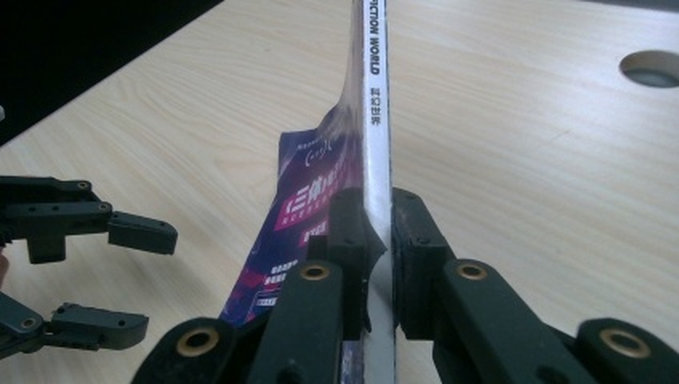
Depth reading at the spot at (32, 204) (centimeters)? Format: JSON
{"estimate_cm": 20.2}
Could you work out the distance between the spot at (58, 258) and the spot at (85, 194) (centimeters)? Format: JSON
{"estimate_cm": 4.4}
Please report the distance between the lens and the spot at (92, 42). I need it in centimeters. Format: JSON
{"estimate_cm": 51.1}
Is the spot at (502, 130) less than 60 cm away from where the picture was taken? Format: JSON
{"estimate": true}
